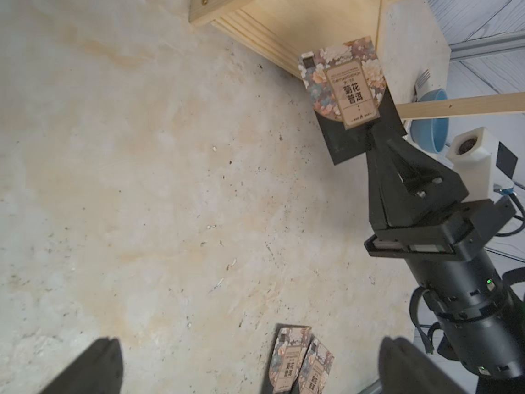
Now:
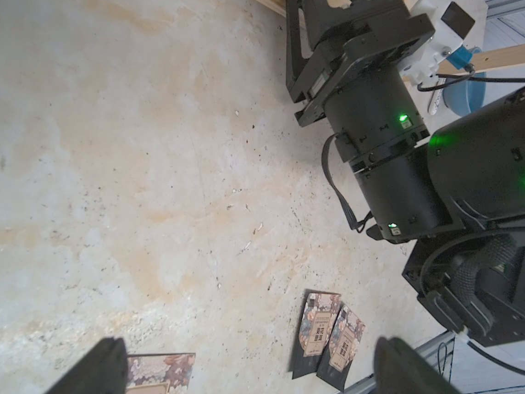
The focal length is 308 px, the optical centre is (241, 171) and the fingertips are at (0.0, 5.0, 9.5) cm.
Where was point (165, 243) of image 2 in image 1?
[135, 283]
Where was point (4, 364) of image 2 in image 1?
out of view
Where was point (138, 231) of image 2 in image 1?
[106, 272]
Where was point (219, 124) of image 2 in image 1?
[196, 161]
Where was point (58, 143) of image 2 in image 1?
[23, 182]
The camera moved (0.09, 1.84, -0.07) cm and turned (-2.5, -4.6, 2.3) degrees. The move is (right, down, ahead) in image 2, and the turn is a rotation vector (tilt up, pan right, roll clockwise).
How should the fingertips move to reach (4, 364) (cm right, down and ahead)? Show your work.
In image 1: out of view, so can't triangulate
Depth by eye ≈ 17.6 cm
Right of the camera ≈ -13.6 cm
Down from the camera ≈ 10.3 cm
From the fingertips = (right, down, depth) - fingertips = (-13.6, 10.3, 17.6) - (0.0, 5.0, 9.5) = (-13.6, 5.3, 8.1) cm
Between the fingers? no
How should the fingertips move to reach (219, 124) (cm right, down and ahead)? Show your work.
In image 1: (196, 161)
Lens distortion: small, but non-square pixels can throw off triangulation
Depth by eye ≈ 25.9 cm
Right of the camera ≈ -1.9 cm
Down from the camera ≈ -3.7 cm
From the fingertips = (right, down, depth) - fingertips = (-1.9, -3.7, 25.9) - (0.0, 5.0, 9.5) = (-1.9, -8.7, 16.4) cm
Between the fingers? no
